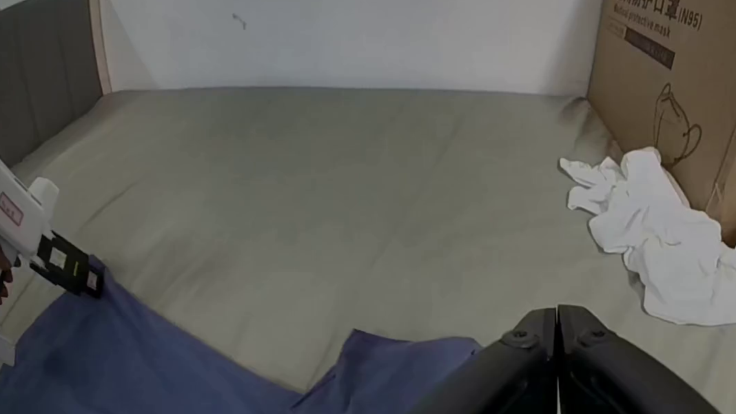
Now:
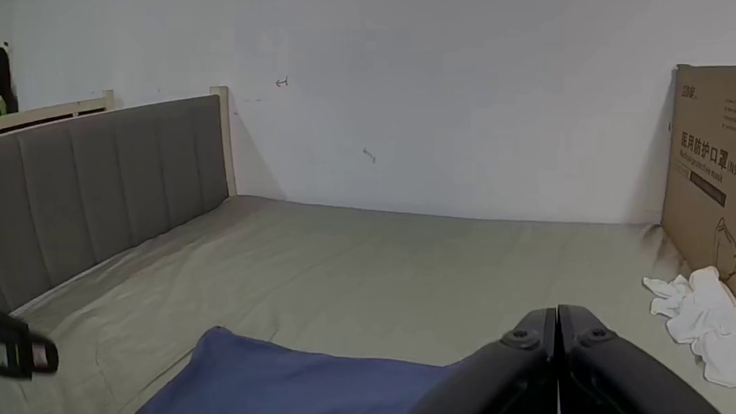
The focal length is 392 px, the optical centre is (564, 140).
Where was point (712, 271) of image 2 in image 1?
[651, 153]
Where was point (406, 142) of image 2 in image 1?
[279, 0]
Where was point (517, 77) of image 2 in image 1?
out of view
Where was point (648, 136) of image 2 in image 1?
out of view
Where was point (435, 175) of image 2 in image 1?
[314, 37]
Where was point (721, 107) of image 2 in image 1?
out of view
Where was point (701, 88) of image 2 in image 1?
out of view
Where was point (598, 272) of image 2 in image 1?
[502, 150]
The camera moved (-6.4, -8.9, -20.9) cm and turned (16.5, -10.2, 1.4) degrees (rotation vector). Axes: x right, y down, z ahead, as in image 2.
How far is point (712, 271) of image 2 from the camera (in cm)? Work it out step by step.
In image 1: (651, 153)
Lens distortion: too large to triangulate
Depth ≈ 73.2 cm
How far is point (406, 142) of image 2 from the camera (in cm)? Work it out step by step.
In image 1: (279, 0)
Lens distortion: too large to triangulate
Depth ≈ 112.6 cm
